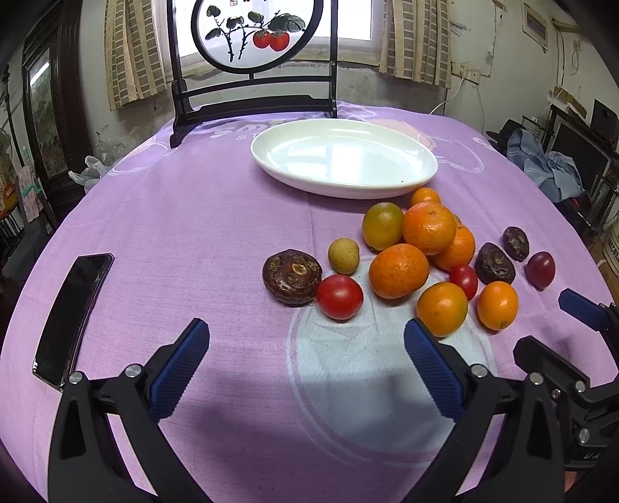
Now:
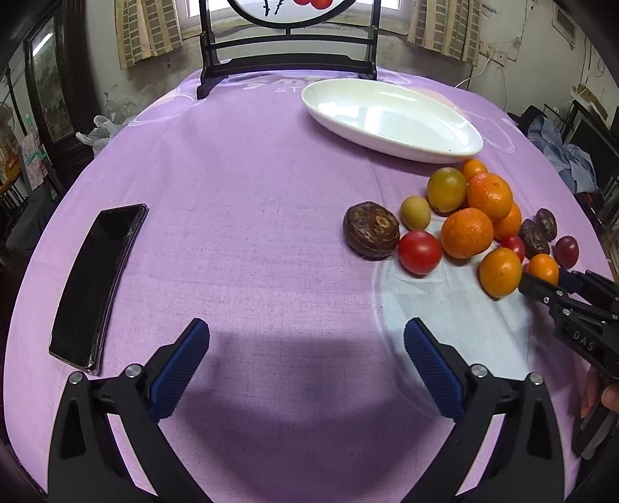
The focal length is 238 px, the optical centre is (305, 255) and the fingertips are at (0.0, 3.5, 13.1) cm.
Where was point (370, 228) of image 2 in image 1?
[283, 276]
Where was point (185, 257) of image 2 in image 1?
[137, 303]
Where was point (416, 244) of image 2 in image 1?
[333, 290]
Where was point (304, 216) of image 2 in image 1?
[234, 267]
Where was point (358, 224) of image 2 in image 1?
[272, 274]
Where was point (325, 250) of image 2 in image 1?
[249, 299]
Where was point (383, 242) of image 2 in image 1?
[297, 290]
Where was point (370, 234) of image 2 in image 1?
[283, 282]
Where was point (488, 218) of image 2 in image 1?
[422, 253]
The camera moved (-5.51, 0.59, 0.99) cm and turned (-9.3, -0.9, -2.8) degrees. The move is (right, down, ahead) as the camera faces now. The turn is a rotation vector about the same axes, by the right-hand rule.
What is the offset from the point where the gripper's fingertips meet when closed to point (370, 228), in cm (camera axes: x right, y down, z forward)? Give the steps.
Same point in image 1: (283, 276)
Lens distortion: small
With the camera's turn undone = (283, 276) rotated by (9.3, 0.9, 2.8) degrees = (287, 236)
Shift in x = 287 - 370 = -83 px
Pixels from centre = 287 - 305 = -18 px
Depth = (focal length * move right - pixels from centre * move ahead) / shift = (238 * (-5.51) - (-18) * 0.99) / (-83) = (-1311.38 - (-17.82)) / (-83) = -1293.56 / (-83) = 15.6 cm
Right of the camera = (x - centre x) * depth / focal length = (370 - 305) * 15.6 / 238 = 4.3 cm
Down from the camera = (y - centre y) * depth / focal length = (228 - 255) * 15.6 / 238 = -1.8 cm
Offset = (right, down, depth) - fingertips = (4.3, -1.8, 15.6) - (0.0, 3.5, 13.1) = (4.3, -5.3, 2.5) cm
Between the fingers? no
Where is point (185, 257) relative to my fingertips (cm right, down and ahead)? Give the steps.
Same point in image 1: (137, 303)
Lens distortion: too large to triangulate
Depth ≈ 16.2 cm
Right of the camera ≈ -9.0 cm
Down from the camera ≈ 0.2 cm
Offset = (right, down, depth) - fingertips = (-9.0, 0.2, 16.2) - (0.0, 3.5, 13.1) = (-9.0, -3.3, 3.1) cm
Between the fingers? no
